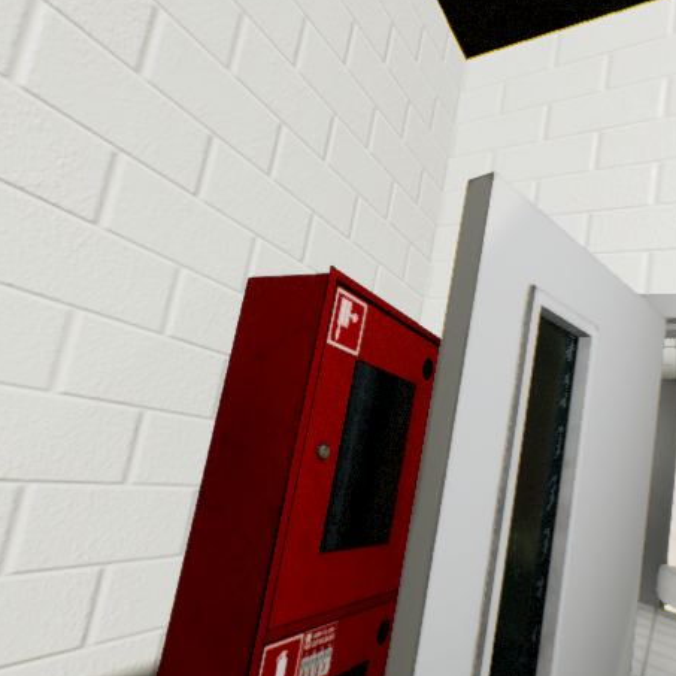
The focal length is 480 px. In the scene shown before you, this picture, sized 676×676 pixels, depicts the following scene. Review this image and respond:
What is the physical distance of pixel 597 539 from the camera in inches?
47.6

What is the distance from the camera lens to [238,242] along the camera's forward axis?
1.24 metres

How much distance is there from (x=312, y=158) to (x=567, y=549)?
1.25 m

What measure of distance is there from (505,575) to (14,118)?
49.9 inches

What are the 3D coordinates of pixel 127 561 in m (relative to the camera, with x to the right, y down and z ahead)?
(-0.46, 0.49, 1.01)

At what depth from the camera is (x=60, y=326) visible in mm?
891

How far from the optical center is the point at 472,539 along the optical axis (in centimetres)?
88

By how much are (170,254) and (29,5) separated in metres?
0.48

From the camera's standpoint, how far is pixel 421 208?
205cm

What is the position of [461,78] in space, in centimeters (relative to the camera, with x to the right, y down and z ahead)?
(58, -120, 231)

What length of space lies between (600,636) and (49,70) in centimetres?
176

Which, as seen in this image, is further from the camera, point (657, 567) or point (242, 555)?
point (657, 567)

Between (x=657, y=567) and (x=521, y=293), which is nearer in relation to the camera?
(x=521, y=293)

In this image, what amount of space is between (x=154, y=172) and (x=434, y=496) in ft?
2.88

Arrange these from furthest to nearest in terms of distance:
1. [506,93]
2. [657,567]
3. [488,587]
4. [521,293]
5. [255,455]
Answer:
[657,567], [506,93], [255,455], [521,293], [488,587]

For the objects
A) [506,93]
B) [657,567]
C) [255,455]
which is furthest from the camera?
[657,567]

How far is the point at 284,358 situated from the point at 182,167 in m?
0.49

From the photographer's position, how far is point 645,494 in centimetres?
141

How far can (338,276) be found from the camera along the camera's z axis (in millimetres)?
1113

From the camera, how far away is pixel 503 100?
7.07ft

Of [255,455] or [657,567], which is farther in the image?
[657,567]

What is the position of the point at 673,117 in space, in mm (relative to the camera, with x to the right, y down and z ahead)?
(1175, -769, 1744)

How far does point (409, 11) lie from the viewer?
1.89 m
